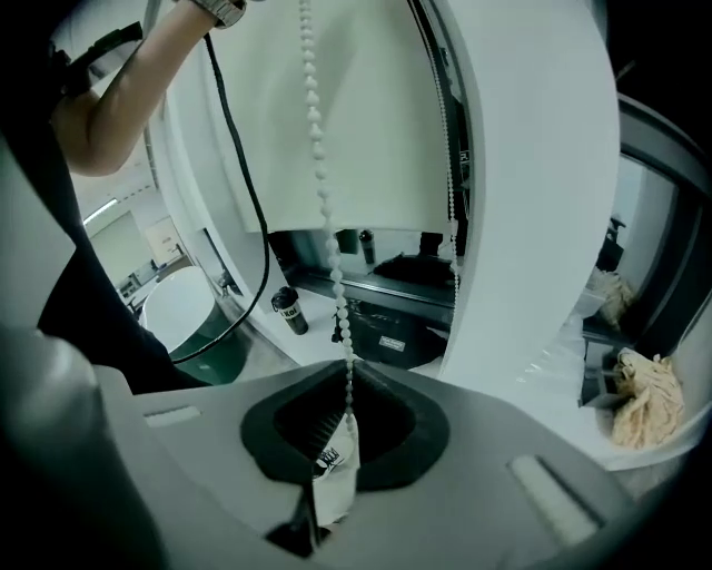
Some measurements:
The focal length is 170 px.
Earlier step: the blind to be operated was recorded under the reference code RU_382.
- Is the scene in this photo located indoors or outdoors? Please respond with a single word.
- Indoors
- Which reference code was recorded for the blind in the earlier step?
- The recorded reference code was RU_382.
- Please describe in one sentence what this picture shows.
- A wide-angle view over a grey gripper shows a pale beaded chain hanging in front of a light-coloured blind, with a dark cup and a black item on the white ledge below and part of a person on the left.
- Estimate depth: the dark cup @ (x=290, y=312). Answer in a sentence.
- Relative to the camera, the dark cup @ (x=290, y=312) sits at a depth of 0.540 metres.
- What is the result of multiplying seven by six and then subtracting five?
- Thirty-seven
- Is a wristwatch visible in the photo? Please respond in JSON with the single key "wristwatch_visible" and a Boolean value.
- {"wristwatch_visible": true}
